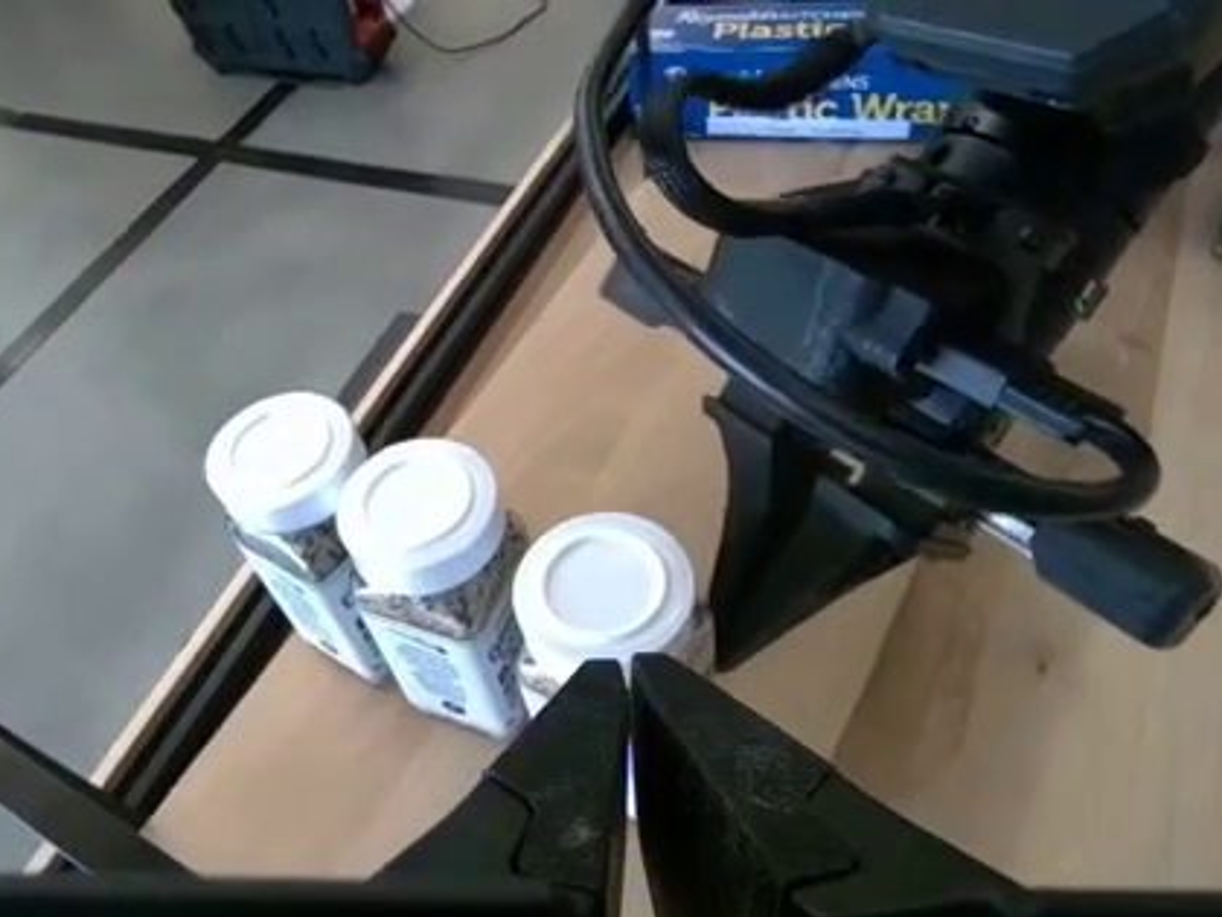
Q1. To get the lid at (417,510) out of the picture by the shortest sideways route, do I slide it right or left?
A1. left

Q2. Suppose another picture is butted against this photo's right edge. Is the lid nearer that shared border than the opposite edge?
A2. no

